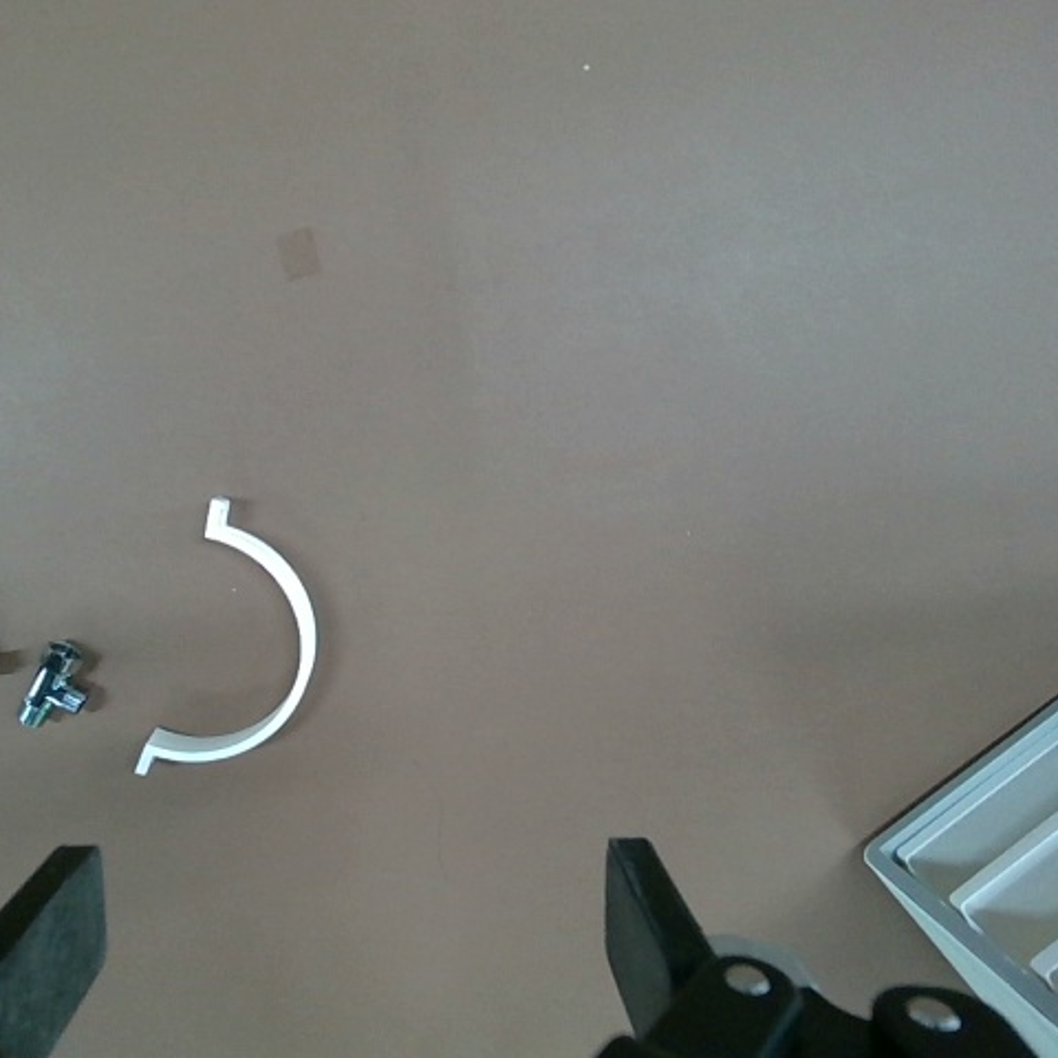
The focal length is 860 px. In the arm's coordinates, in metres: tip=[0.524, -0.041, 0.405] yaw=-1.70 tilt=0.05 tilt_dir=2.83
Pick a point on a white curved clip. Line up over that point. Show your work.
White curved clip: at (168, 743)
Where the gripper would land: (403, 547)
Error right in the picture ≈ -0.162 m
Error up in the picture ≈ -0.130 m
Picture right, in the arm's axes = (cos(yaw), sin(yaw)) = (cos(-1.70), sin(-1.70)) = (-0.129, -0.992)
Picture up, in the arm's axes = (-sin(yaw), cos(yaw)) = (0.992, -0.129)
Move = error right × picture right + error up × picture up = -0.162 × (-0.129, -0.992) + (-0.130) × (0.992, -0.129) = (-0.108, 0.177) m
Goal = tip + move = (0.524, -0.041) + (-0.108, 0.177) = (0.416, 0.136) m
Distance to move = √((-0.108)² + 0.177²) = 0.207 m
Lined up before moving (within 0.02 m)? 0.207 ≥ 0.02, so no
